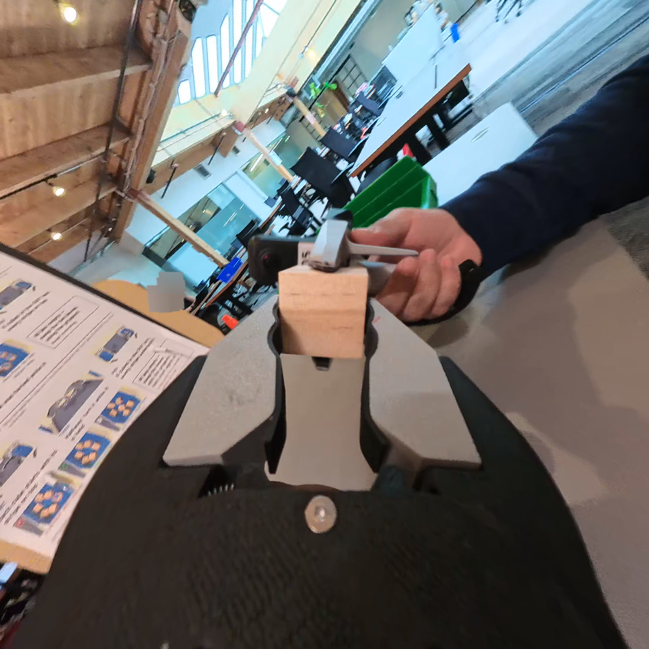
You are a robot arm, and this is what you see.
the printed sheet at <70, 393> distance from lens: 358 mm
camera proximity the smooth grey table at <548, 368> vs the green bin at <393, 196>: the smooth grey table
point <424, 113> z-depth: 1400 mm
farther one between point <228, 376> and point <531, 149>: point <531, 149>
